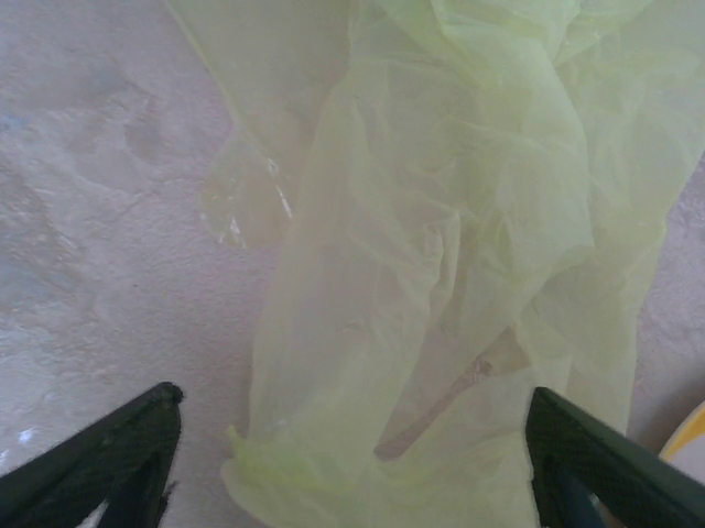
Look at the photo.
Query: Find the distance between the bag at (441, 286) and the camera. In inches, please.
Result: It's roughly 5.8 inches from the lens.
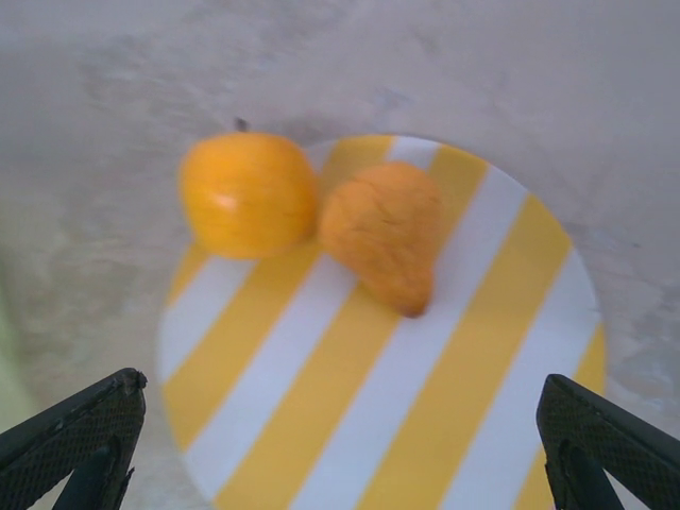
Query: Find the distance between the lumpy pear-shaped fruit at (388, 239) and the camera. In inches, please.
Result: It's roughly 8.3 inches from the lens.
